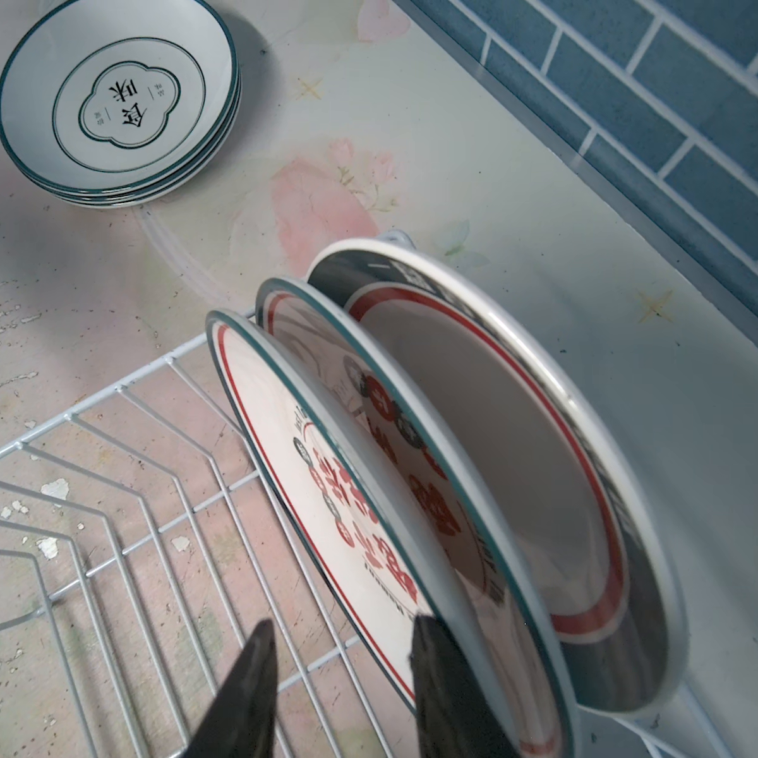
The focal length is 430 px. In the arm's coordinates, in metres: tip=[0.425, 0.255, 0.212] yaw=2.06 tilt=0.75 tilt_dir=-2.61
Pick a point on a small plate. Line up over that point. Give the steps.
Small plate: pixel (630, 645)
Going straight down, the gripper lands at: (344, 581)
Offset right in the image ≈ 0.080 m
Offset up in the image ≈ -0.007 m
Image right, in the arm's axes = (cos(yaw), sin(yaw)) = (cos(2.06), sin(2.06)) = (-0.470, 0.883)
Image up, in the arm's axes = (-sin(yaw), cos(yaw)) = (-0.883, -0.470)
Move = offset right × image right + offset up × image up = 0.080 × (-0.470, 0.883) + (-0.007) × (-0.883, -0.470) = (-0.031, 0.074) m
Target = tip + move = (0.425, 0.255) + (-0.031, 0.074) = (0.394, 0.329) m
Distance to move = √((-0.031)² + 0.074²) = 0.080 m
Lined up to begin with (within 0.02 m)? 0.080 ≥ 0.02, so no
